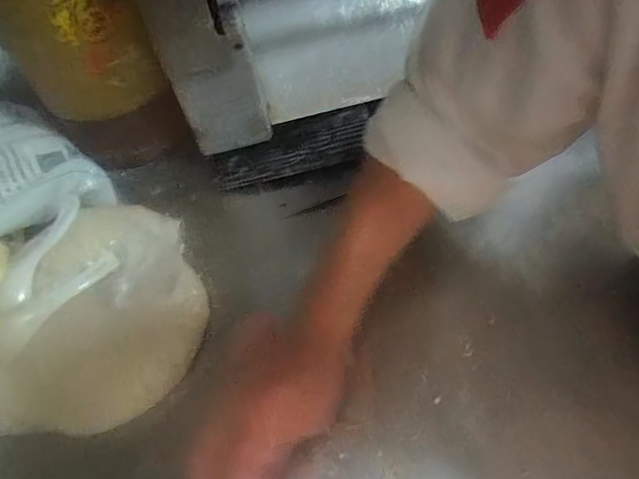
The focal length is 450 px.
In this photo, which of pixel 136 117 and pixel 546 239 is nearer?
pixel 546 239

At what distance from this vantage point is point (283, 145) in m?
0.523

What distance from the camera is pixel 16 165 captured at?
0.474m

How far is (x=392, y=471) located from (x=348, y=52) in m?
0.432

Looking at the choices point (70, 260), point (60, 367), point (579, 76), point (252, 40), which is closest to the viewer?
point (579, 76)

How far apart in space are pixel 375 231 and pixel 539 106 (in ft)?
0.425

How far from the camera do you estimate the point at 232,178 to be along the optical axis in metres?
0.522

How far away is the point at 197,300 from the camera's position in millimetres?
414

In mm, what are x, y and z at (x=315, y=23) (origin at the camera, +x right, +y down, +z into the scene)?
(-5, -243, 510)

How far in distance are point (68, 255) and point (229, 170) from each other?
7.44 inches

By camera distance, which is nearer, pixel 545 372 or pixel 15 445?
pixel 15 445

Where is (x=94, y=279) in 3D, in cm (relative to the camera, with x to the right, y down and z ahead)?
(-20.2, 3.6, 41.3)

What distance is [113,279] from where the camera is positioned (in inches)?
16.23

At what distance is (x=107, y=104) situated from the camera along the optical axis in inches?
18.74

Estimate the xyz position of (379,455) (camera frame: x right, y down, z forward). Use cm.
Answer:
(4.7, 16.8, 35.0)

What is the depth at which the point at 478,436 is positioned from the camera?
1.158 feet

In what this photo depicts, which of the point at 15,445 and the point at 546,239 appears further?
the point at 546,239

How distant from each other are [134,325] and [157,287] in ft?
0.123

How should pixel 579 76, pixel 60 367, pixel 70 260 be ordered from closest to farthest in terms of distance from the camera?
pixel 579 76 → pixel 60 367 → pixel 70 260

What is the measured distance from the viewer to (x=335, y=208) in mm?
485

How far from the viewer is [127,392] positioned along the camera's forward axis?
0.375 meters

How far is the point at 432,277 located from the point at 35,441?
385 millimetres
